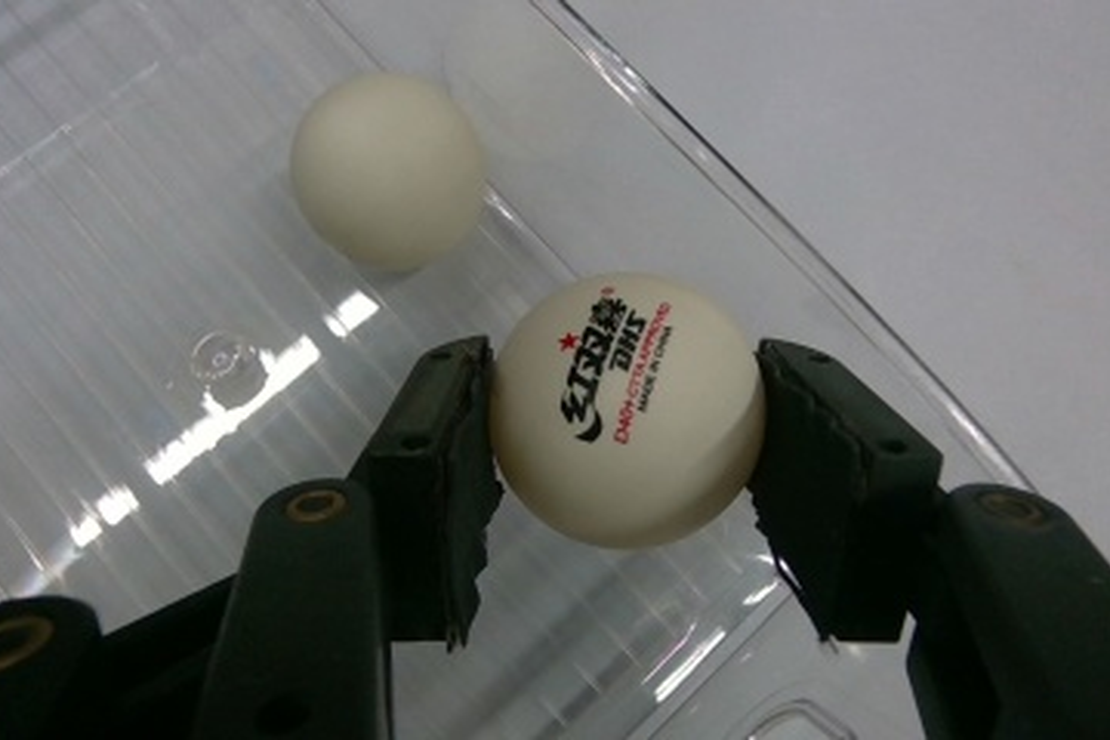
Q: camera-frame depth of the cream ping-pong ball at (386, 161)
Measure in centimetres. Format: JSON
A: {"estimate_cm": 12.2}
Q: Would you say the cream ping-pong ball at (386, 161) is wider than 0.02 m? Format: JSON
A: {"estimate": true}
